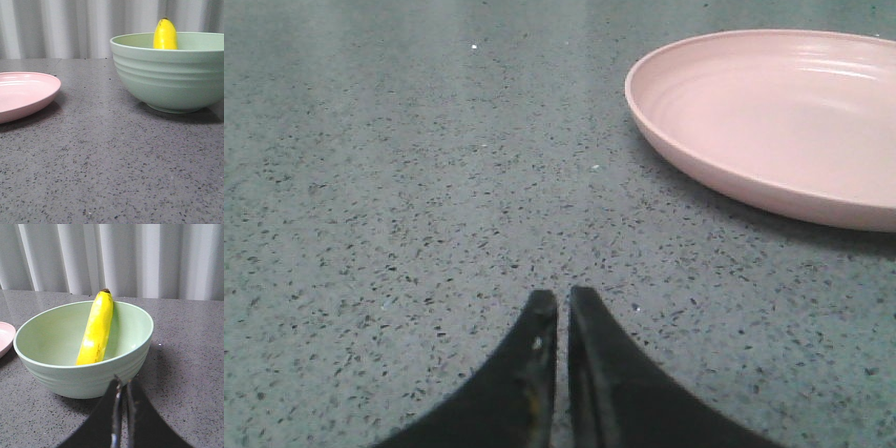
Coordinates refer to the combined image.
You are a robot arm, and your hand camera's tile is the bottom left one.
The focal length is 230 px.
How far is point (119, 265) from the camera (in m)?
0.681
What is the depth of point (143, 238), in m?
0.628
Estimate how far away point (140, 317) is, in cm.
37.1
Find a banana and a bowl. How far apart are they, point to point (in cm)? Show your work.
Banana: pixel (96, 329), depth ≈ 36.9 cm
Bowl: pixel (64, 379), depth ≈ 26.3 cm
Gap across the image ≈ 6.2 cm
Depth gap = 36.9 − 26.3 = 10.6 cm
Distance = √(gap across the image² + depth gap²) = √(6.2² + 10.6²) = 12.3 cm
